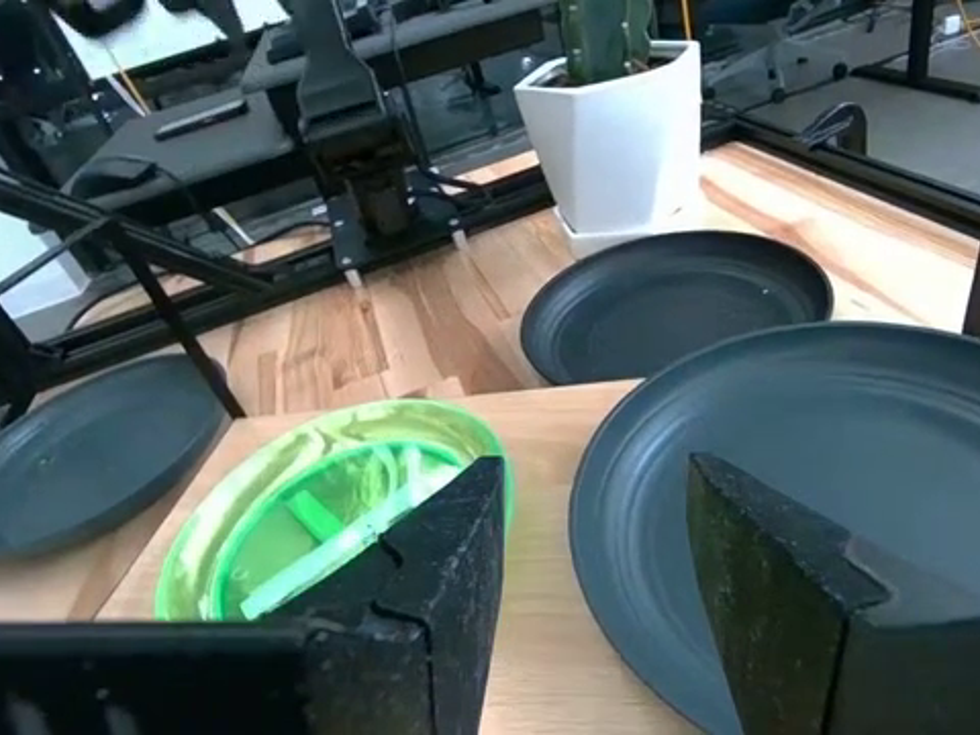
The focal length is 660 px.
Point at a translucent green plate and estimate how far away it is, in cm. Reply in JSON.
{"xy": [429, 425], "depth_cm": 33.5}
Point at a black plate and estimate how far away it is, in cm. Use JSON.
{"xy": [682, 288], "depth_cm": 48.1}
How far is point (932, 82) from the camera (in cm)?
287.7
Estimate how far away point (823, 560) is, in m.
0.07
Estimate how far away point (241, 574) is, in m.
0.30
